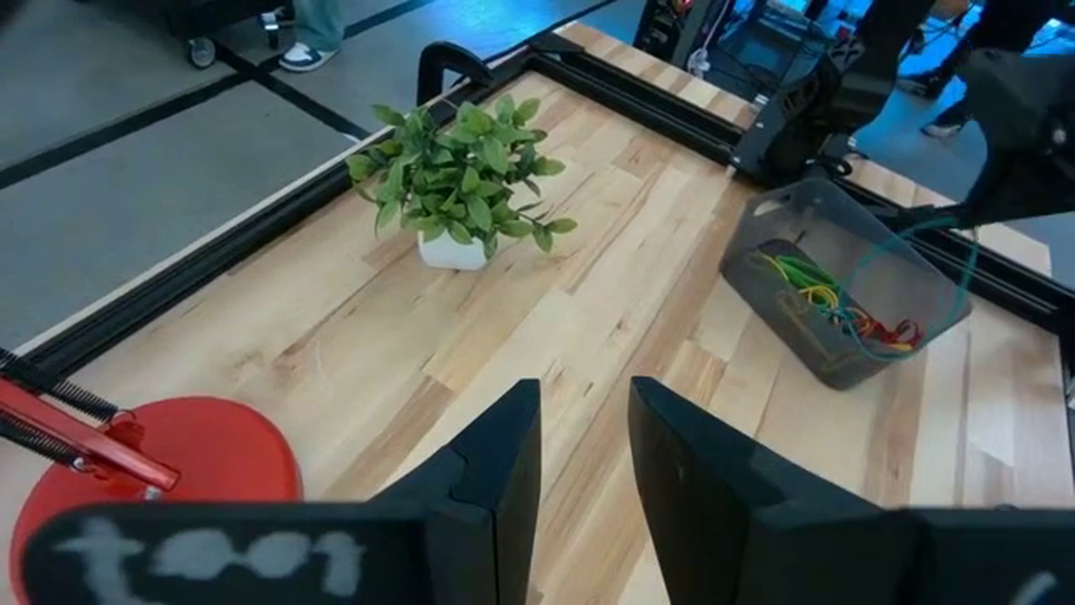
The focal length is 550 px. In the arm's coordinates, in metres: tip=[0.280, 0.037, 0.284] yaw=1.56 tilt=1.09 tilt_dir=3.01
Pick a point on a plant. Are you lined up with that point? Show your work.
Plant: pixel (449, 170)
Going straight down, the gripper lands: below the picture
Gap right in the picture ≈ -0.045 m
Gap up in the picture ≈ 0.279 m
Picture right, in the arm's axes = (cos(yaw), sin(yaw)) = (cos(1.56), sin(1.56)) = (0.011, 1.000)
Picture up, in the arm's axes = (-sin(yaw), cos(yaw)) = (-1.000, 0.011)
Move = gap right × picture right + gap up × picture up = -0.045 × (0.011, 1.000) + 0.279 × (-1.000, 0.011) = (-0.279, -0.042) m
Target = tip + move = (0.280, 0.037) + (-0.279, -0.042) = (0.001, -0.005) m
Length of the move = √((-0.279)² + (-0.042)²) = 0.282 m
Lined up (within 0.02 m)? 0.282 ≥ 0.02, so no
